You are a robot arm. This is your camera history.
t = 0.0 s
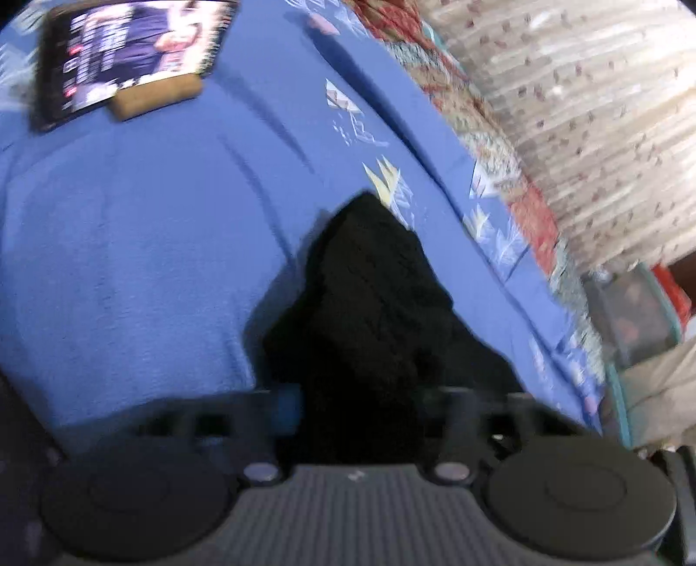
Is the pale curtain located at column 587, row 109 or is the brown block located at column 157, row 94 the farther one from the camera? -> The pale curtain is more distant.
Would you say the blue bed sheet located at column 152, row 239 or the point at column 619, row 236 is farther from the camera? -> Probably the point at column 619, row 236.
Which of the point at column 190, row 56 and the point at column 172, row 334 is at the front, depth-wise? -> The point at column 172, row 334, by the look of it.
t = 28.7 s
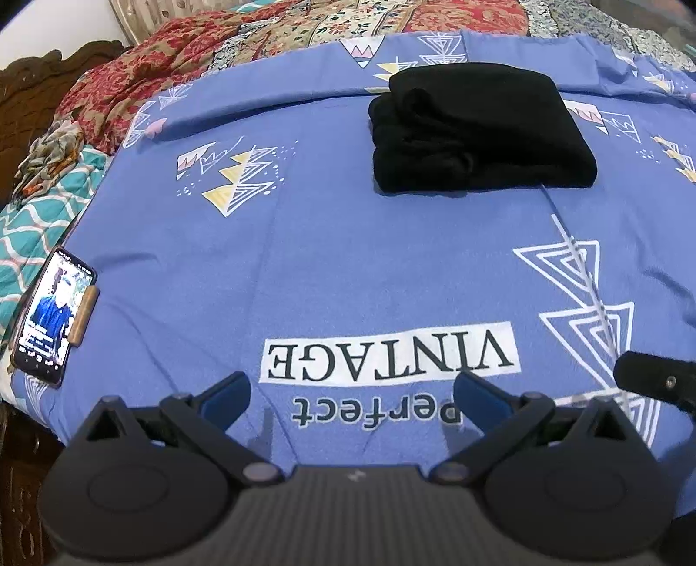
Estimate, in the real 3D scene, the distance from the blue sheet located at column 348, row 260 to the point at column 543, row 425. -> That's roughly 0.195 m.
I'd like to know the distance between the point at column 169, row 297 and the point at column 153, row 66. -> About 0.726 m, straight-line.
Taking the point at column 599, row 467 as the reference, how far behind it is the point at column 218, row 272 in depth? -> About 0.218 m further away.
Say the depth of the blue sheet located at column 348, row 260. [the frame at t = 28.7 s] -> Around 0.251 m.
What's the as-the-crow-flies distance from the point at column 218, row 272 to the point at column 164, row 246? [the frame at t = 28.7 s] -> I'd say 0.099 m.
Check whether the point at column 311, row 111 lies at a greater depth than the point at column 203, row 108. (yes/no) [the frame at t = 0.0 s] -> Yes
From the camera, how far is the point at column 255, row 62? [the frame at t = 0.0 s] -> It's 0.262 m away.
